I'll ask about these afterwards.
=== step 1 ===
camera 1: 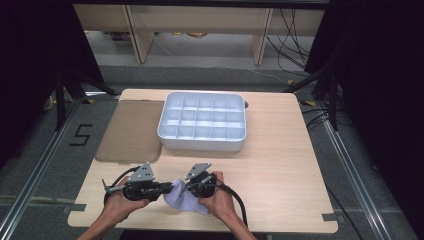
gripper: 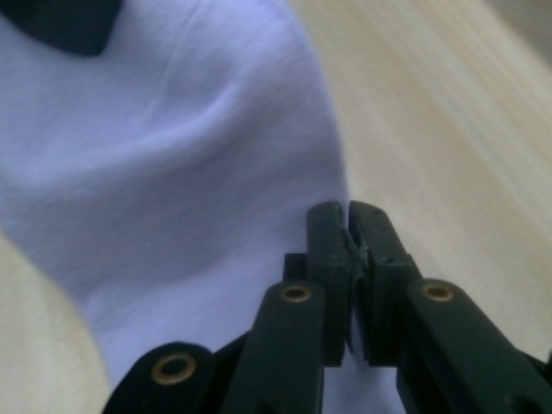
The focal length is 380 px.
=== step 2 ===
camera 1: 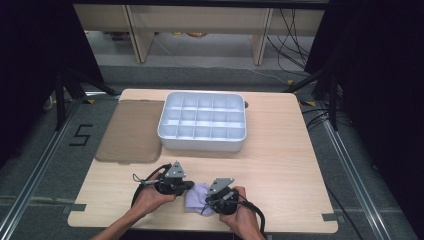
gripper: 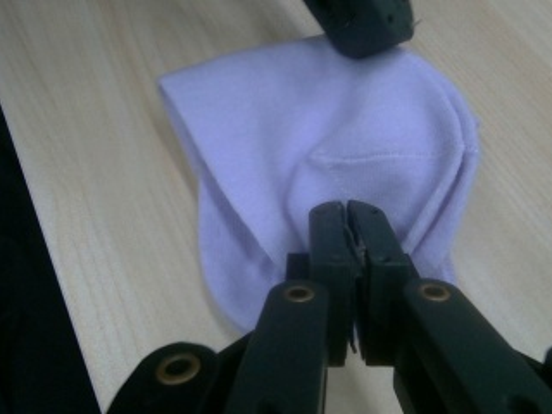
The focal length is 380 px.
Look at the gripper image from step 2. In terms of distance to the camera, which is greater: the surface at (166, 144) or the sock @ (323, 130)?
The surface at (166, 144).

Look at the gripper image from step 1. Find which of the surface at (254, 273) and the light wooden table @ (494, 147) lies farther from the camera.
The light wooden table @ (494, 147).

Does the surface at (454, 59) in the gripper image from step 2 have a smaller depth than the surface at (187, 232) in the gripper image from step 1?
Nope.

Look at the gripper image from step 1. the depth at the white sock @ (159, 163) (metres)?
0.116 m.

